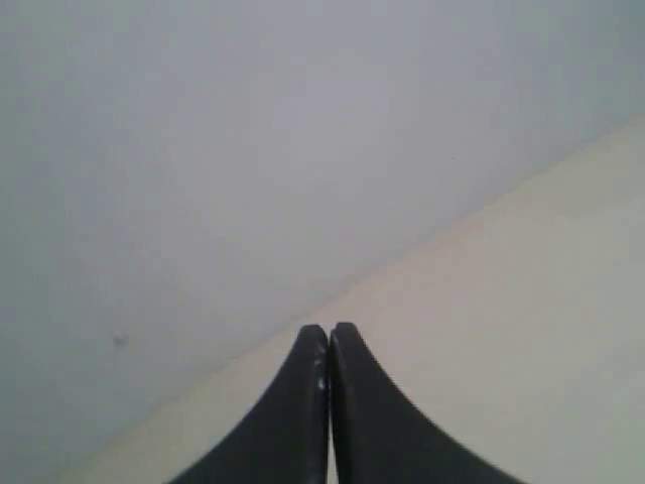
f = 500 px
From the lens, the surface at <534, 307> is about 0.460 meters away.
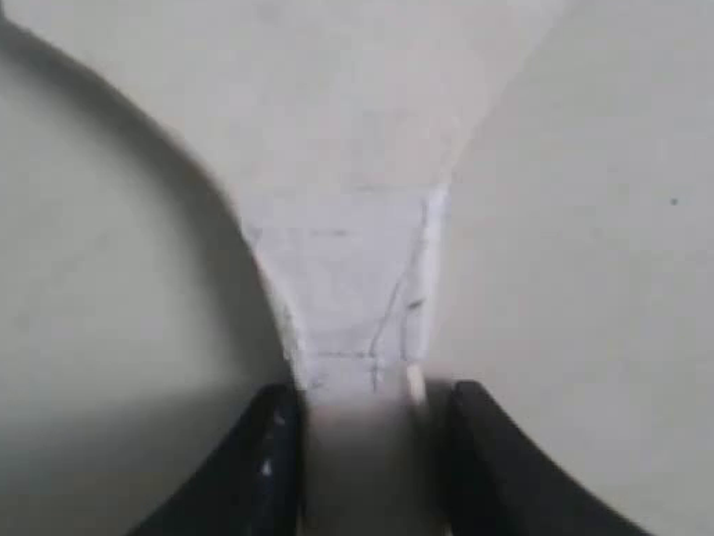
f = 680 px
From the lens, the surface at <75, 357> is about 0.125 meters away.
